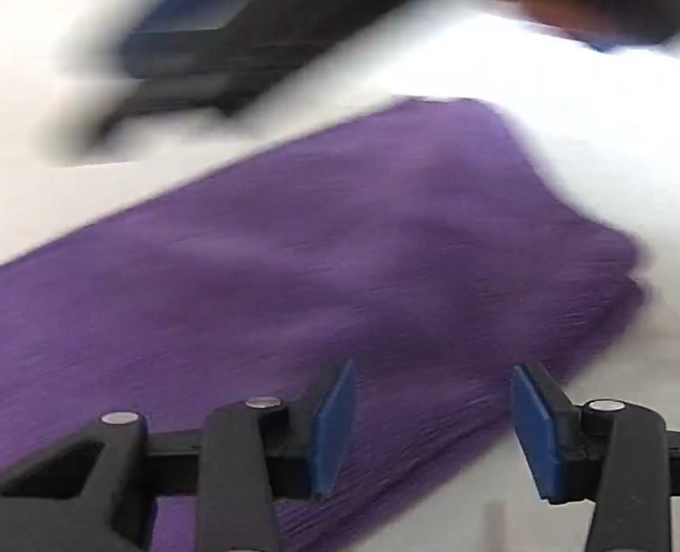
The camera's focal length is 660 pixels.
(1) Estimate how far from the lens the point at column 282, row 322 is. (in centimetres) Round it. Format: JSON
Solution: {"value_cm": 24}
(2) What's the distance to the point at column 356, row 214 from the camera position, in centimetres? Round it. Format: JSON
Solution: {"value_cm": 28}
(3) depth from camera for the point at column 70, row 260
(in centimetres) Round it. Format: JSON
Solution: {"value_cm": 25}
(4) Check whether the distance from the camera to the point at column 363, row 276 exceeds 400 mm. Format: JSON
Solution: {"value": false}
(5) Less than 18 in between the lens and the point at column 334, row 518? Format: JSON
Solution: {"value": true}
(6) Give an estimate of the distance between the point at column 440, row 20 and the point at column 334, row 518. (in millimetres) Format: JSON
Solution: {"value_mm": 318}
